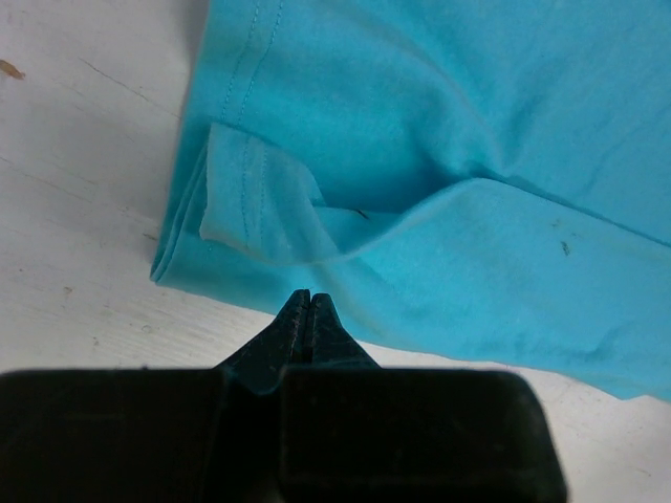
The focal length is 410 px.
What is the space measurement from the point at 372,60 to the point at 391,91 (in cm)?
1.3

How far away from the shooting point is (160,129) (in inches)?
5.54

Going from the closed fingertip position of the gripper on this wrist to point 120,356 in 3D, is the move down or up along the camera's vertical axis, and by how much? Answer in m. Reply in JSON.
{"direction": "down", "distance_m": 0.028}

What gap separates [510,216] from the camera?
178 millimetres

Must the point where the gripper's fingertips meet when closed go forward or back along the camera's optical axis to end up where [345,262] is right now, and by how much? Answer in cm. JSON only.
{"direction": "forward", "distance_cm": 2.2}

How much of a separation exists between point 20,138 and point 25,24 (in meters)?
0.035

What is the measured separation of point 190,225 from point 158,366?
76 mm

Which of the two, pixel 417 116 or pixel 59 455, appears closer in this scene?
pixel 59 455

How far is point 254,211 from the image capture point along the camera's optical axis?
0.145 meters

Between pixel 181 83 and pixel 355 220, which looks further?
pixel 355 220

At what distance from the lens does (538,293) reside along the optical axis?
0.674 feet

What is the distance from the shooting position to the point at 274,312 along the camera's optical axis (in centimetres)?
18.6

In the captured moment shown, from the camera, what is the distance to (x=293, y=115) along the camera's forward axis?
0.483ft

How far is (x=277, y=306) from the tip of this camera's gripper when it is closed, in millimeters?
39

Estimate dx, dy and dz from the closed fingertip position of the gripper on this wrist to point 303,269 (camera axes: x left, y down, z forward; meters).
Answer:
(0.005, -0.011, 0.023)

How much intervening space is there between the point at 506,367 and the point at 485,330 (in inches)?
1.89

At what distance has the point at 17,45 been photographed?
0.121 metres

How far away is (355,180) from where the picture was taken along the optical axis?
6.45 inches

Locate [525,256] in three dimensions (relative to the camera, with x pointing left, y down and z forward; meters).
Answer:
(-0.093, 0.000, 0.192)

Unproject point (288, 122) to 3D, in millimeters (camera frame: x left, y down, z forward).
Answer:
(14, -48, 148)

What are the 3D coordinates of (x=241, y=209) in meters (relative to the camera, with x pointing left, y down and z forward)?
(0.030, -0.016, 0.143)

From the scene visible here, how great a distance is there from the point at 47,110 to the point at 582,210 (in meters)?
0.221

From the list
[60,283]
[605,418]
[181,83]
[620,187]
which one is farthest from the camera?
[605,418]

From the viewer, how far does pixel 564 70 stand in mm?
159

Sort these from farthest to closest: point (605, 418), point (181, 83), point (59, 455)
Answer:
point (605, 418) → point (181, 83) → point (59, 455)

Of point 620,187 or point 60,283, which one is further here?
point 620,187

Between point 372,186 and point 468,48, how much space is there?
0.060 m
